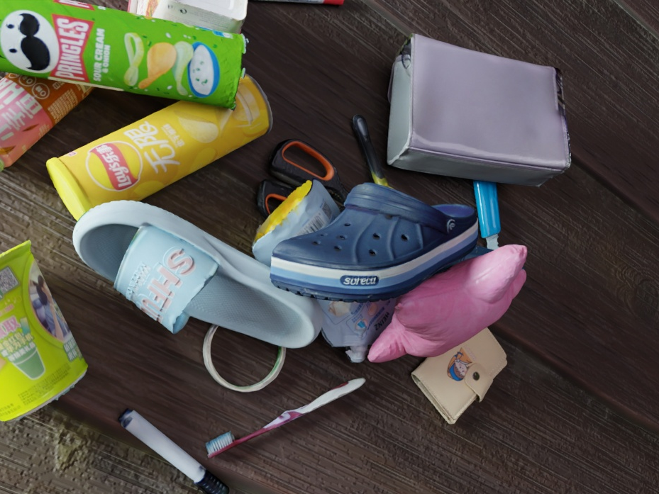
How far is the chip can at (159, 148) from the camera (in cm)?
63.4
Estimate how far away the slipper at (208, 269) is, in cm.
60.2
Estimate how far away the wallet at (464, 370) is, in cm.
77.3
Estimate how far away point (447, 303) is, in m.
0.625
